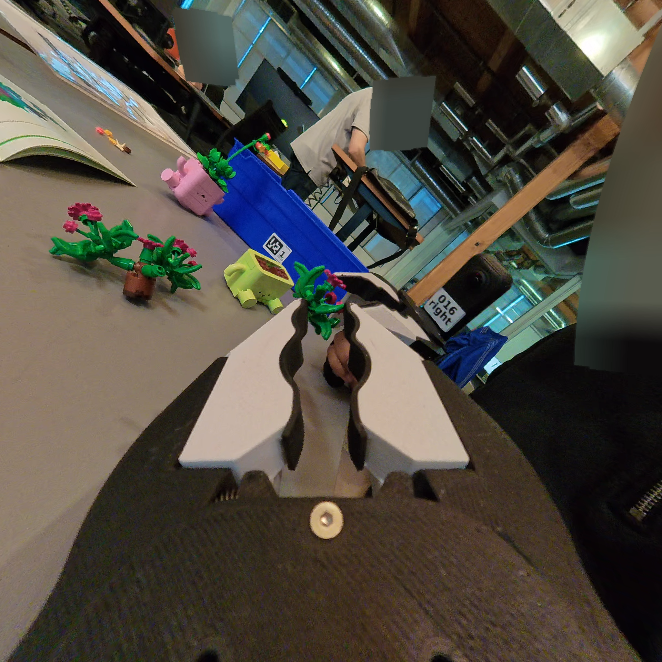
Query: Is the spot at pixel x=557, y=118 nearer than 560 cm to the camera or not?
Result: Yes
